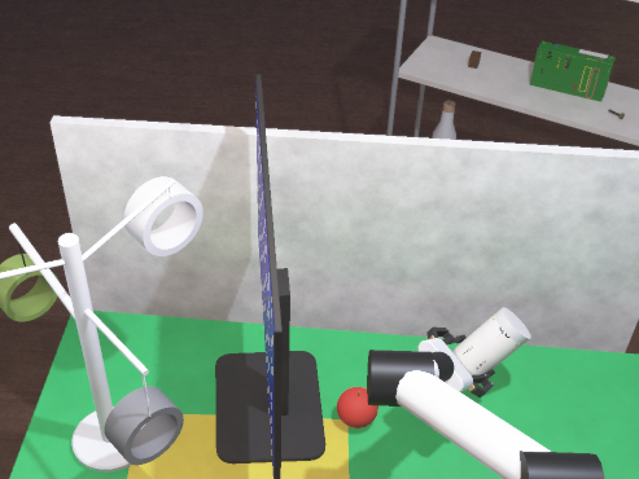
The photo places the monitor at 249,370 at a depth of 148 cm.
From the lens, point 307,383 is about 147 cm away.
The range from the camera to point 36,295 is 140 cm.
The z-distance from the camera to point 97,469 is 133 cm.
The z-distance from the camera to point 261,412 is 142 cm.
Point 84,436 sits 137 cm from the camera.
Along the camera's viewing axis, point 495,357 is 138 cm out.
